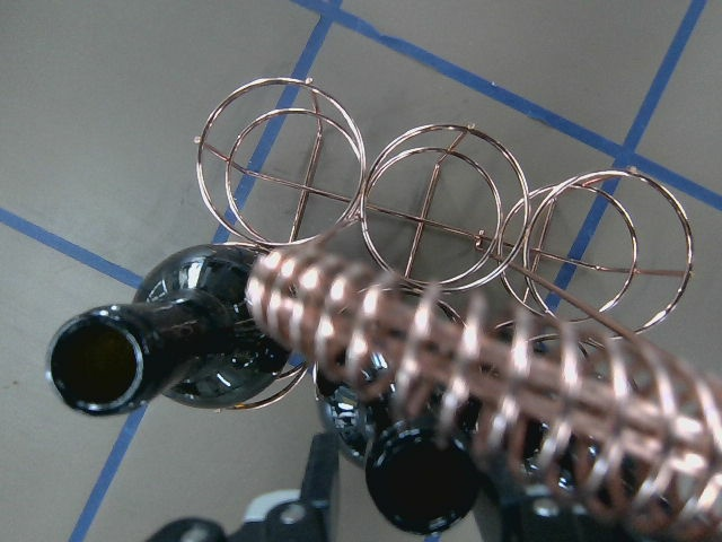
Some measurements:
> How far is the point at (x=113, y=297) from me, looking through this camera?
385 mm or so.
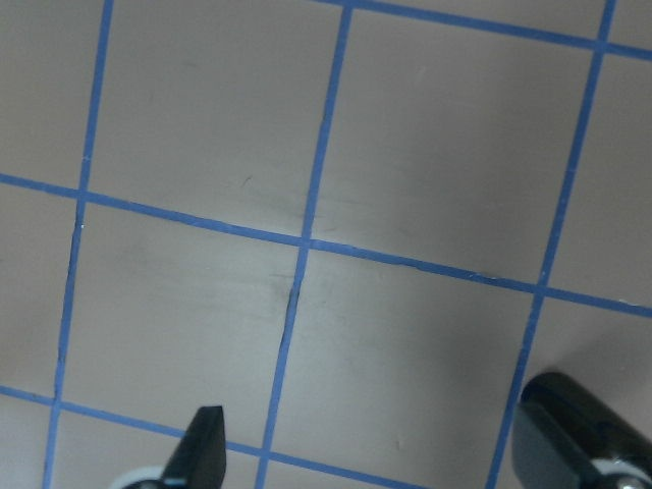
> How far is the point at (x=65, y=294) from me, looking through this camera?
510 mm or so.
